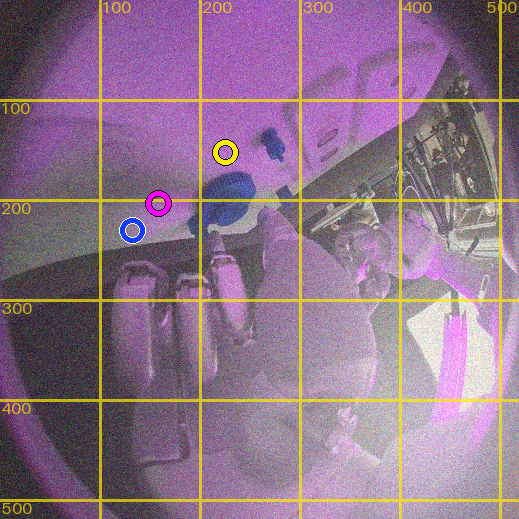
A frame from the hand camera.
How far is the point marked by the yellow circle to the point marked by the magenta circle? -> 6.2 centimetres.
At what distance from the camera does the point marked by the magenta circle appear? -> 9.9 centimetres.
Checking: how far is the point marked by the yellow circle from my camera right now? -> 9.4 centimetres.
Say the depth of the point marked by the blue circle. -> 10.3 centimetres.
